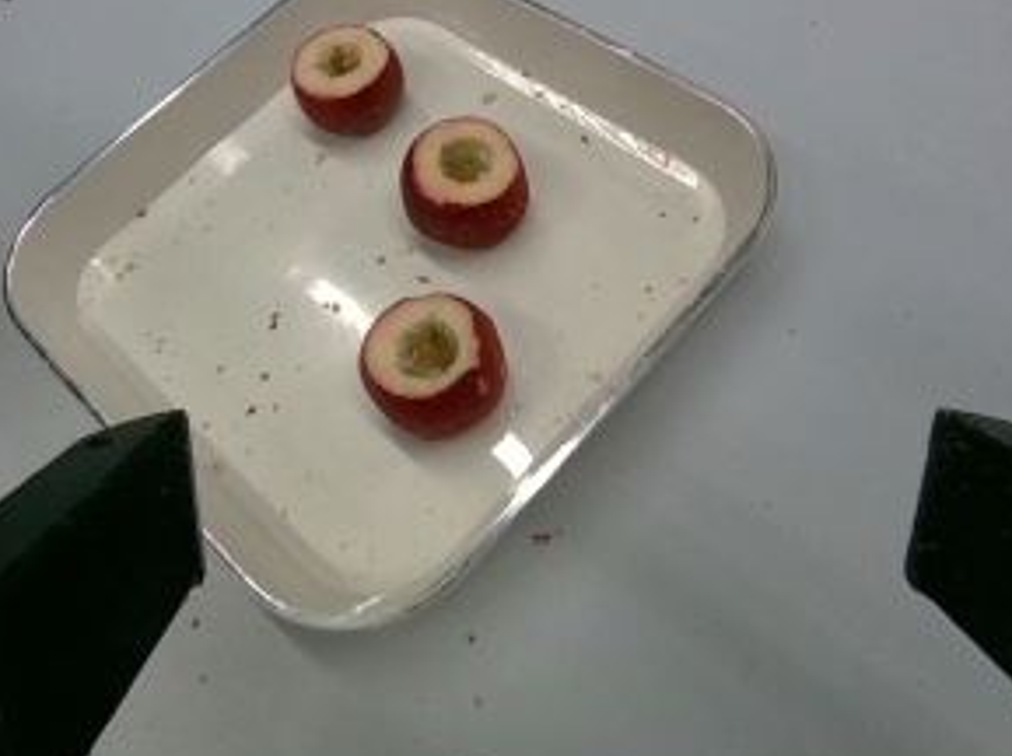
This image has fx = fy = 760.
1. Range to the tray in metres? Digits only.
0.202
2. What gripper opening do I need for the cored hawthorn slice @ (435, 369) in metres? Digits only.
0.030
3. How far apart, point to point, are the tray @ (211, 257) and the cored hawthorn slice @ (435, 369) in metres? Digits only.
0.081
